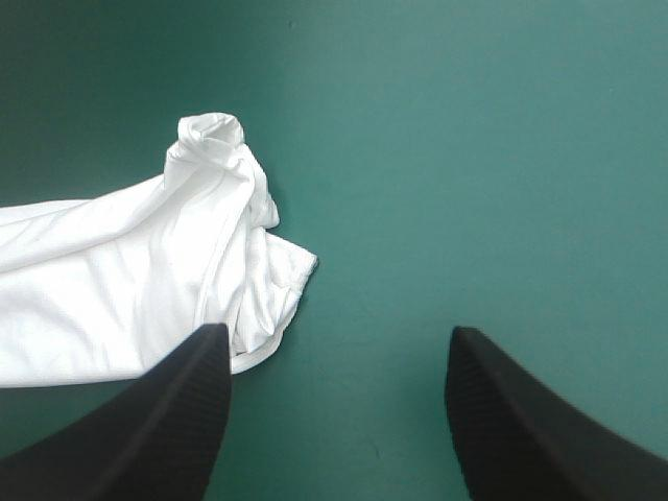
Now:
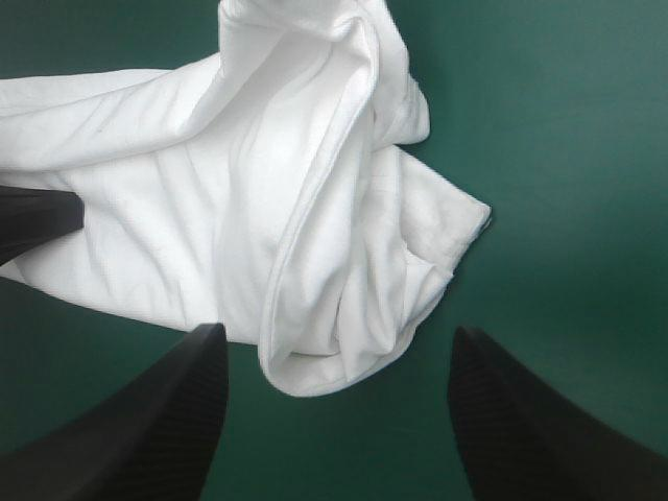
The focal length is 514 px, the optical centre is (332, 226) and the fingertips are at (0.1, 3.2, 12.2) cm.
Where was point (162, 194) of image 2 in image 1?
[89, 279]
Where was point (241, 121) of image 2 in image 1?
[161, 221]
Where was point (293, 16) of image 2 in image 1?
[210, 156]
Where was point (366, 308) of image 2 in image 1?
[255, 312]
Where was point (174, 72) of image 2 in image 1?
[105, 196]
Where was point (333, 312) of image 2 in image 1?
[235, 316]
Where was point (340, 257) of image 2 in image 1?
[240, 280]
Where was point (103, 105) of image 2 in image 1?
[35, 224]
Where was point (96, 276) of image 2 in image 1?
[14, 358]
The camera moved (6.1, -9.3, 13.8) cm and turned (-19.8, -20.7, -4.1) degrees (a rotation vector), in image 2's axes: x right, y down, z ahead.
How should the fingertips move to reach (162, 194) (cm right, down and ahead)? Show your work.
Same point in image 1: (89, 279)
Lens distortion: small
With the camera's turn undone = (89, 279) rotated by (19.8, 20.7, 4.1) degrees = (292, 90)
Disparity in x = 292 - 162 = 130 px
Pixels from centre = 292 - 332 = -40 px
Depth = (focal length · move right - pixels from centre · move ahead) / disparity = (514 · 6.1 - (-40) · 13.8) / 130 = (3135.4 - (-552)) / 130 = 3687.4 / 130 = 28.4 cm
Right of the camera = (x - centre x) · depth / focal length = (162 - 332) · 28.4 / 514 = -9.4 cm
Down from the camera = (y - centre y) · depth / focal length = (194 - 226) · 28.4 / 514 = -1.8 cm
Offset = (right, down, depth) - fingertips = (-9.4, -1.8, 28.4) - (0.1, 3.2, 12.2) = (-9.5, -5.0, 16.2) cm
Between the fingers? no
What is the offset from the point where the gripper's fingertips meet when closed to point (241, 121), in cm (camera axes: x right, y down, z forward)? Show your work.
Same point in image 1: (161, 221)
Lens distortion: small
With the camera's turn undone = (161, 221) rotated by (19.8, 20.7, 4.1) degrees = (357, 33)
Disparity in x = 357 - 241 = 116 px
Pixels from centre = 357 - 332 = 25 px
Depth = (focal length · move right - pixels from centre · move ahead) / disparity = (514 · 6.1 - 25 · 13.8) / 116 = (3135.4 - 345) / 116 = 2790.4 / 116 = 24.1 cm
Right of the camera = (x - centre x) · depth / focal length = (241 - 332) · 24.1 / 514 = -4.3 cm
Down from the camera = (y - centre y) · depth / focal length = (121 - 226) · 24.1 / 514 = -4.9 cm
Offset = (right, down, depth) - fingertips = (-4.3, -4.9, 24.1) - (0.1, 3.2, 12.2) = (-4.4, -8.1, 11.9) cm
Between the fingers? no
